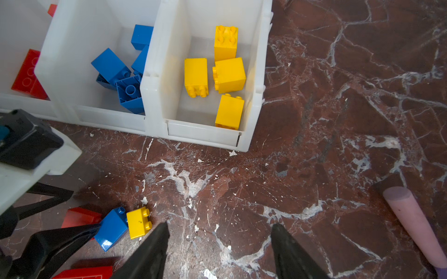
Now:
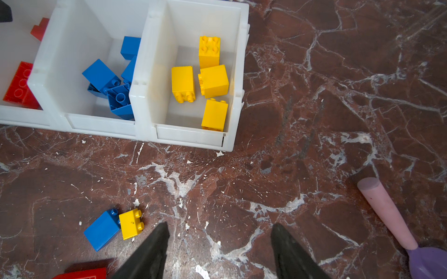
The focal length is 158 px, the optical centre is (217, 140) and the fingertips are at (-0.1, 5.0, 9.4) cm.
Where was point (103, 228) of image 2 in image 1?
[110, 226]
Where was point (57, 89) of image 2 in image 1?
[65, 79]
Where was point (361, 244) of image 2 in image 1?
[383, 258]
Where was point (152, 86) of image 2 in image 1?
[164, 79]
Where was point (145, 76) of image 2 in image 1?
[157, 68]
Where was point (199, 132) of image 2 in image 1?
[212, 130]
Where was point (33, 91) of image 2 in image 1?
[41, 80]
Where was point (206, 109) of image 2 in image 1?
[221, 105]
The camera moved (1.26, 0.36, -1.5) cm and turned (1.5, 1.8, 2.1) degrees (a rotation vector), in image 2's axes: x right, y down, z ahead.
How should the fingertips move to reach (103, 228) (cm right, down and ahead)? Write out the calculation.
Same point in image 1: (110, 226)
Lens distortion: small
Without the rotation = (110, 226) rotated by (-1.5, -1.8, -2.1) degrees = (104, 238)
Parallax in y = 238 − 228 = 10 px
Pixels from centre = 238 − 140 = 98 px
Depth = (focal length × move down − pixels from centre × move ahead) ÷ parallax = (158 × 0.36 − 98 × (-1.5)) ÷ 10 = (56.88 − (-147)) ÷ 10 = 203.88 ÷ 10 = 20.4 cm
Right of the camera ≈ -14.8 cm
Down from the camera ≈ 10.7 cm
From the fingertips = (right, down, depth) − fingertips = (-14.8, 10.7, 20.4) − (-0.1, 5.0, 9.4) = (-14.7, 5.7, 11.0) cm
Between the fingers? no
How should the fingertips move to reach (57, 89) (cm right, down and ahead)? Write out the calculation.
Same point in image 1: (65, 79)
Lens distortion: small
Without the rotation = (65, 79) rotated by (-1.5, -1.8, -2.1) degrees = (55, 88)
Parallax in x = 55 − 57 = -2 px, too small to triangulate
Estimated depth ≈ 19.9 cm
Right of the camera ≈ -20.3 cm
Down from the camera ≈ -6.1 cm
From the fingertips = (right, down, depth) − fingertips = (-20.3, -6.1, 19.9) − (-0.1, 5.0, 9.4) = (-20.2, -11.1, 10.5) cm
Between the fingers? no
